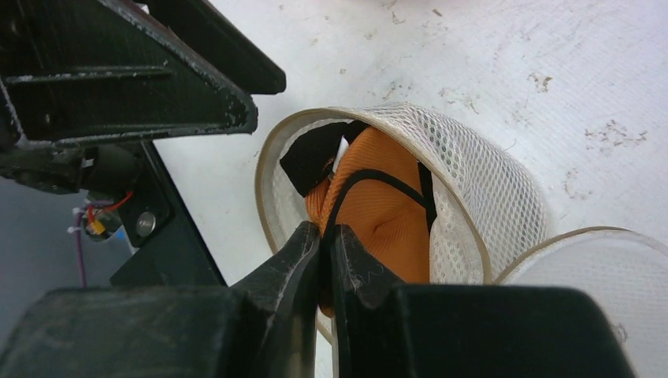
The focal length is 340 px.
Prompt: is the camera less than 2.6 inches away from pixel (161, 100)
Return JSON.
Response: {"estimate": false}

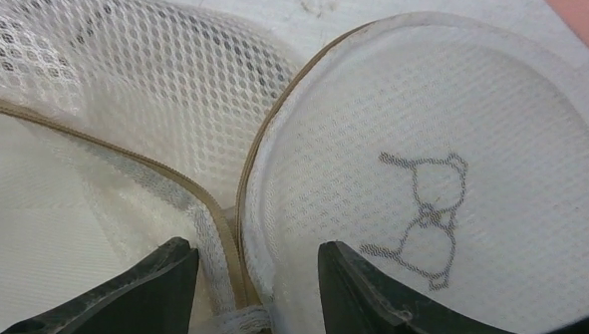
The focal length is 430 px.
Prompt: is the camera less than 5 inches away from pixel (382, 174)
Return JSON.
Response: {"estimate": false}

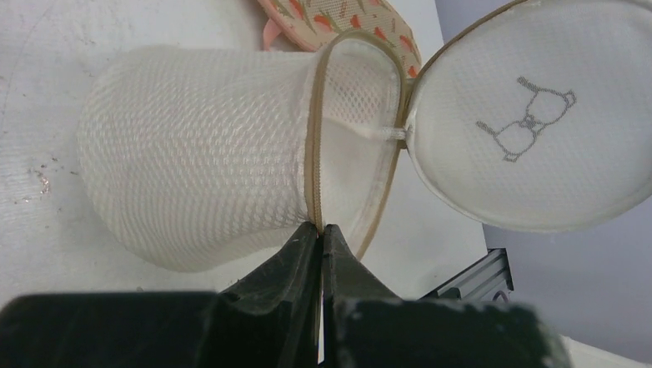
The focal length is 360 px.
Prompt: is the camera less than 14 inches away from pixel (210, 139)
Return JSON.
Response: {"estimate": true}

